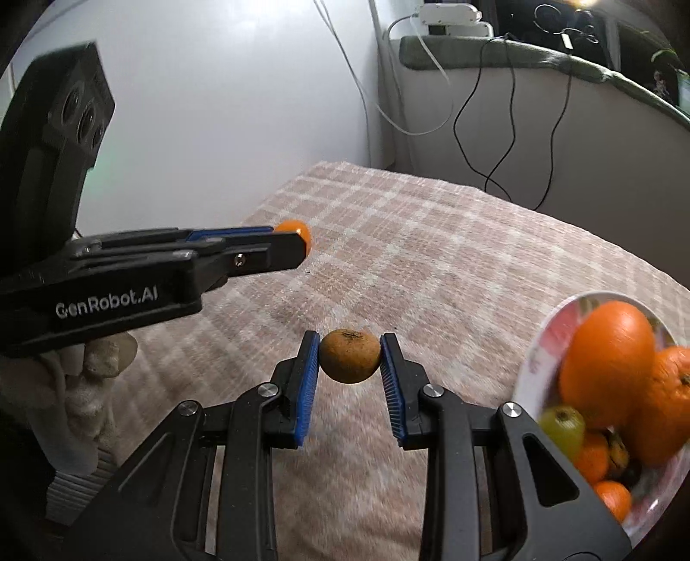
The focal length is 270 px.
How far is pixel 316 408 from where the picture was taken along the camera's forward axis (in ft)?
0.497

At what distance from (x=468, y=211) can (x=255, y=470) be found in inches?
10.89

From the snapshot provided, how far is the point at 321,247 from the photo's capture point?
0.845 feet

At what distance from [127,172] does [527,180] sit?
666 millimetres

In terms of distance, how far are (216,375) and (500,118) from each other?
0.574 m

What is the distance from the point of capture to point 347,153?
1.606 ft

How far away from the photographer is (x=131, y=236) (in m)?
0.106

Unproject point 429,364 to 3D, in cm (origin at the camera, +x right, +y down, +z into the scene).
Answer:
(5.4, 6.0, 16.0)

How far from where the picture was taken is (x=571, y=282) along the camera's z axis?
17.0 cm

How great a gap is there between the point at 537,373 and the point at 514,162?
0.478m

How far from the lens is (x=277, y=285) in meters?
0.233

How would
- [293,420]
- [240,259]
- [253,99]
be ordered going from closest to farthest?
[293,420] → [240,259] → [253,99]

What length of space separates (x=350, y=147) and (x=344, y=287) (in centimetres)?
37.7

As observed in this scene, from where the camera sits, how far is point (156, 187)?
9.47 inches

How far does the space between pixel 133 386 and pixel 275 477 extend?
17.1cm

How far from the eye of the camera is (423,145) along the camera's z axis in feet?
1.787

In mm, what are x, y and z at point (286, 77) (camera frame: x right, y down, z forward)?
(-91, -293, 313)

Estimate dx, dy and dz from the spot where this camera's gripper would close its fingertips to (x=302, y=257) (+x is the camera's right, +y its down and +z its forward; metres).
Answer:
(-0.023, -0.044, 0.001)

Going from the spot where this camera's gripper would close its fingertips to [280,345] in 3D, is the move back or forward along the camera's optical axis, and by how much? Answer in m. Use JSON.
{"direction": "forward", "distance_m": 0.061}

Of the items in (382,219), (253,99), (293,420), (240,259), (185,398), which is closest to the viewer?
(293,420)

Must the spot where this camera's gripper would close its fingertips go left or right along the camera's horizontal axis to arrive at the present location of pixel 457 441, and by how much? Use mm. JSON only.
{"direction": "right", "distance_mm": 28}

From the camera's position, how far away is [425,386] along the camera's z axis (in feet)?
0.260

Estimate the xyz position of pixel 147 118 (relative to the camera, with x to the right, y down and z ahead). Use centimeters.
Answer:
(-22.1, -17.1, 19.5)

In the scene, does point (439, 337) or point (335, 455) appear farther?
point (439, 337)

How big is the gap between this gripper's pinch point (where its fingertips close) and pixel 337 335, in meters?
0.020

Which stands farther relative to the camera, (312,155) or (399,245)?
(312,155)

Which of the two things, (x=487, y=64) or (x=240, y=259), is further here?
(x=487, y=64)
